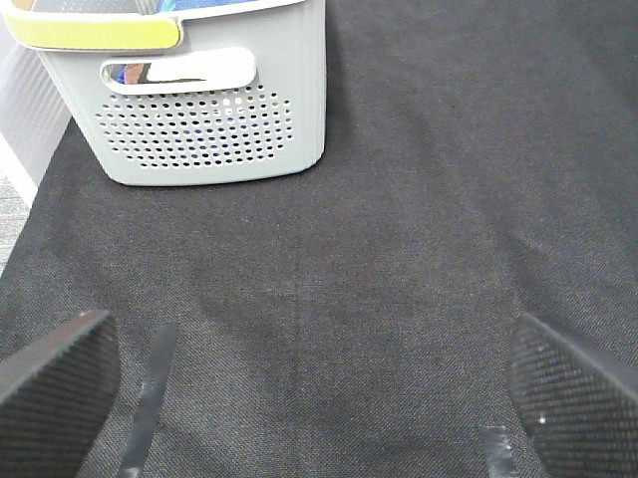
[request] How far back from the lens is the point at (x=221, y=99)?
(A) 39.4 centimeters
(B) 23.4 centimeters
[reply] (A) 39.4 centimeters
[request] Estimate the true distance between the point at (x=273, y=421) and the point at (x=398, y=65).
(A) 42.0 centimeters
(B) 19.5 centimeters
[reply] (A) 42.0 centimeters
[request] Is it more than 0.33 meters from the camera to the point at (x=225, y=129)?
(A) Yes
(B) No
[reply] (A) Yes
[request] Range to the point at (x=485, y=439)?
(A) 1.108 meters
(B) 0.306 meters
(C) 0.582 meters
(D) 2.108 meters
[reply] (B) 0.306 meters
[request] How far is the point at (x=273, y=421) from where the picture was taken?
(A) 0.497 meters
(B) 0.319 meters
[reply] (B) 0.319 meters
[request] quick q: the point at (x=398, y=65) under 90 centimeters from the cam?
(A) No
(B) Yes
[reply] (B) Yes
